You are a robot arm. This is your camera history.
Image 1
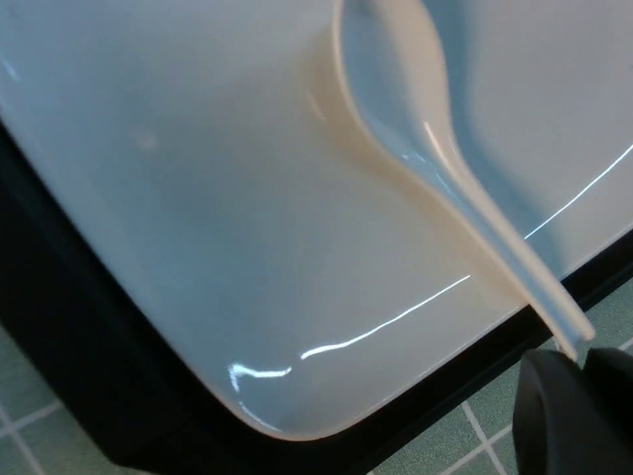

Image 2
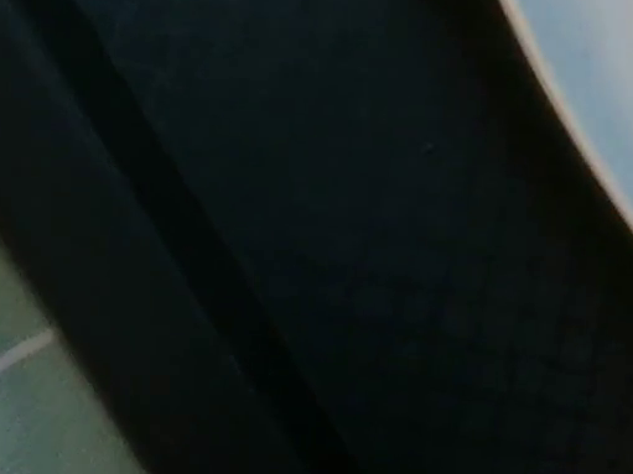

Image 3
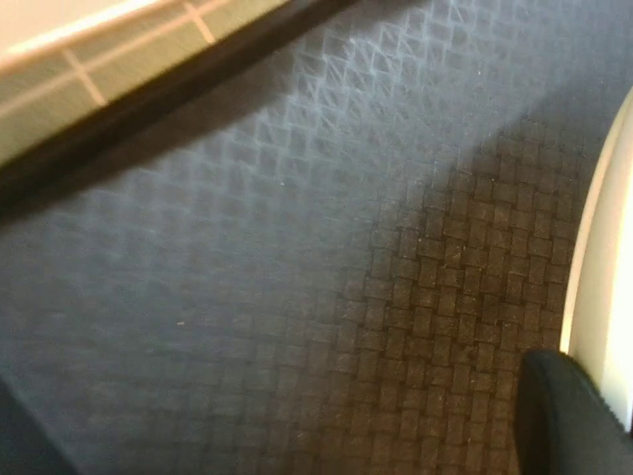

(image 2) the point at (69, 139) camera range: 22.0 centimetres
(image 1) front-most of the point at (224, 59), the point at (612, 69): the point at (224, 59)
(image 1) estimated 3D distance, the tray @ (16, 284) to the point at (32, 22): 7.8 centimetres
